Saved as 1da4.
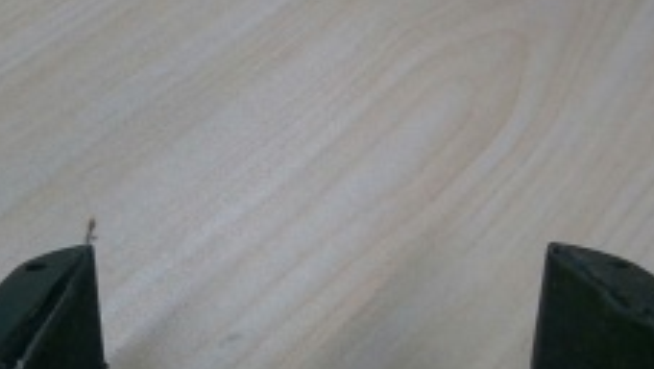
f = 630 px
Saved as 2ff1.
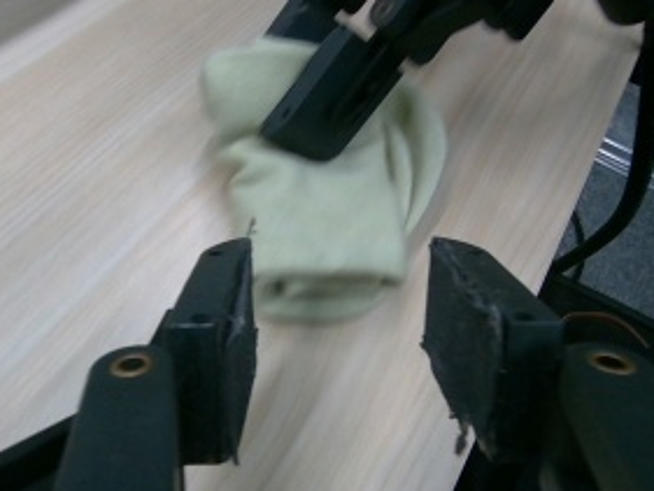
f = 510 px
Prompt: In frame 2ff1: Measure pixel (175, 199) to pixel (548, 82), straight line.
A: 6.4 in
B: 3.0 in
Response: A

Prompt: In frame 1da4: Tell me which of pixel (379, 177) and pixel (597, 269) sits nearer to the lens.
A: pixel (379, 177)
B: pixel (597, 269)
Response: B

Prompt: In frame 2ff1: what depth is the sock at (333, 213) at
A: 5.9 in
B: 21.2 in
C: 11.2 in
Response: A

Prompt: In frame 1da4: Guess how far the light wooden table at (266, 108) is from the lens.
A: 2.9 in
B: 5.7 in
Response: B

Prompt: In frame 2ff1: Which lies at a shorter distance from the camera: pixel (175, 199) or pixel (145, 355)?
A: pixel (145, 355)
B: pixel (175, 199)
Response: A

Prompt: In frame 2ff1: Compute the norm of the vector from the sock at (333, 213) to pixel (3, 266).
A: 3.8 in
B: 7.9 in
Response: A

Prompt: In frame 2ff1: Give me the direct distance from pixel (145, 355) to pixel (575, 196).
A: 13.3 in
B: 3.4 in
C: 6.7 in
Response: C

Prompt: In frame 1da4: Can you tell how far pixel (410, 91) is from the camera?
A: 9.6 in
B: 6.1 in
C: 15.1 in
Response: B

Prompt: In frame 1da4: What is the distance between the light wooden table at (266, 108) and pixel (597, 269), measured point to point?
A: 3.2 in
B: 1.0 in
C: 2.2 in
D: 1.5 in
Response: A

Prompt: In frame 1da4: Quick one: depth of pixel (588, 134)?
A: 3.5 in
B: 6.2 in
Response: B

